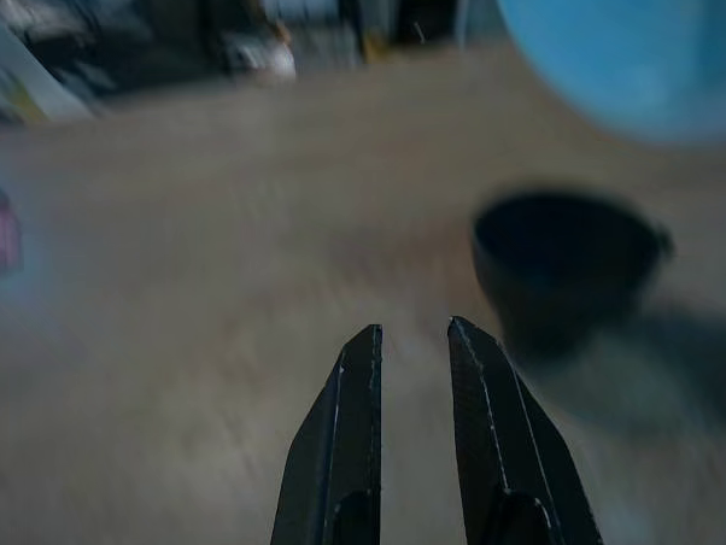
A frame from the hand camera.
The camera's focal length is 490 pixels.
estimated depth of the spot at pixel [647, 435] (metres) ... 0.225
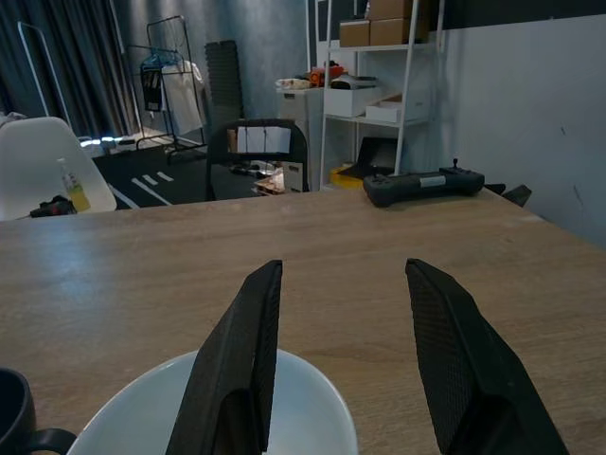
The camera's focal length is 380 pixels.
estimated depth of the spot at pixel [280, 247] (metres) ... 0.520
